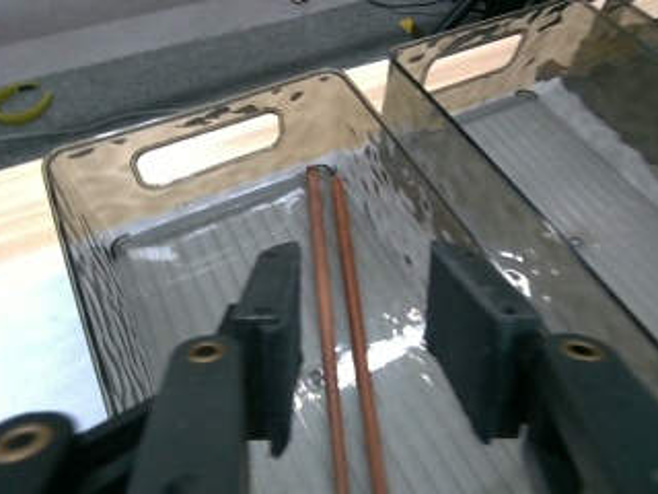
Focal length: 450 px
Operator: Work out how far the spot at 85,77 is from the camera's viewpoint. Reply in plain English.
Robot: Along the camera's viewing axis, the spot at 85,77 is 134.8 centimeters out.
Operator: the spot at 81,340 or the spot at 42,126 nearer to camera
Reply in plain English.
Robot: Of the spot at 81,340 and the spot at 42,126, nearest the camera position is the spot at 81,340.
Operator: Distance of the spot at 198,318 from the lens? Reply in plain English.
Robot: The distance from the camera to the spot at 198,318 is 24.2 centimeters.
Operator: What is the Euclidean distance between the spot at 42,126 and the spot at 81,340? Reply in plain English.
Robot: Measured point to point, the spot at 42,126 and the spot at 81,340 are 126.0 centimeters apart.
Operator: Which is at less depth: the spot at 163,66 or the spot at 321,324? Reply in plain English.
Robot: Weighing the spot at 163,66 against the spot at 321,324 for camera distance, the nearer is the spot at 321,324.
